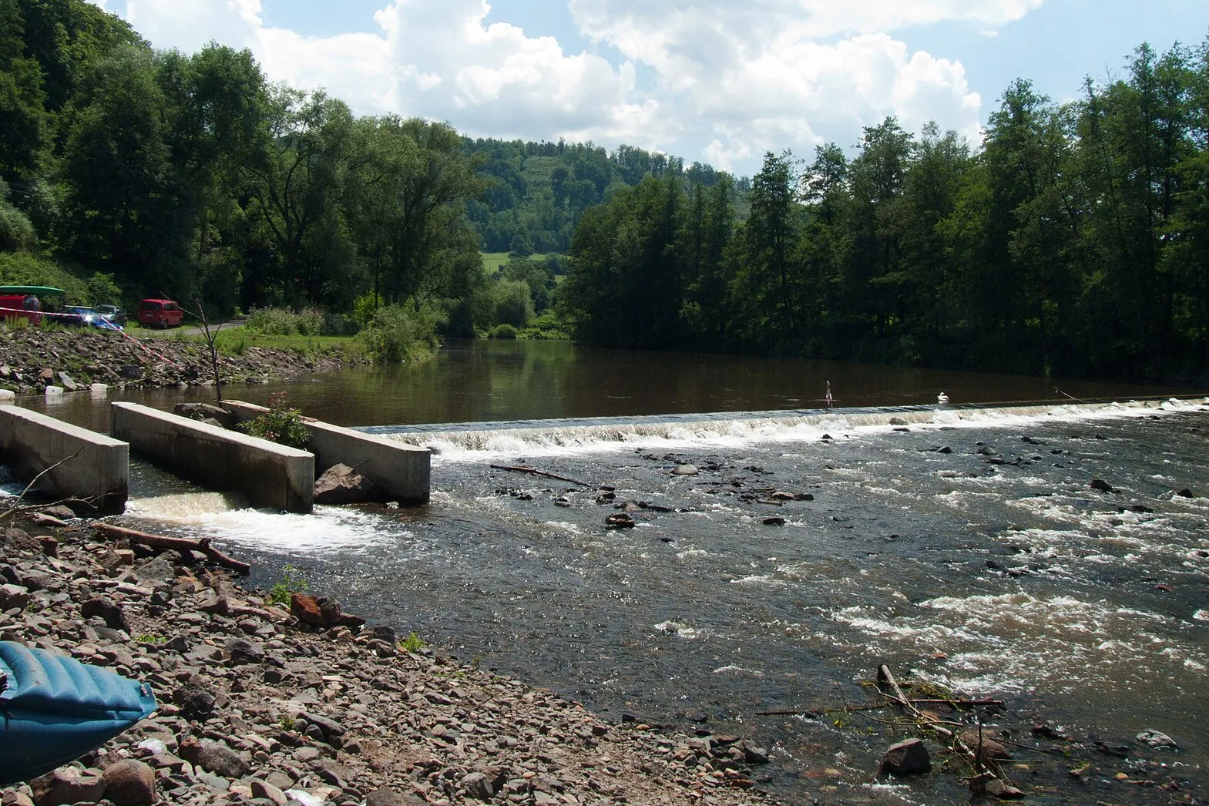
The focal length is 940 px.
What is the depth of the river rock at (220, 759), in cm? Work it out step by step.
Edges: (180, 747), (251, 767)
Real size ≈ 41.3 cm
Apparent size = √((251 - 180)² + (767 - 747)²) = 74 px
Depth = focal length × real size / apparent size = 940 × 41.3 / 74 = 524.6 cm
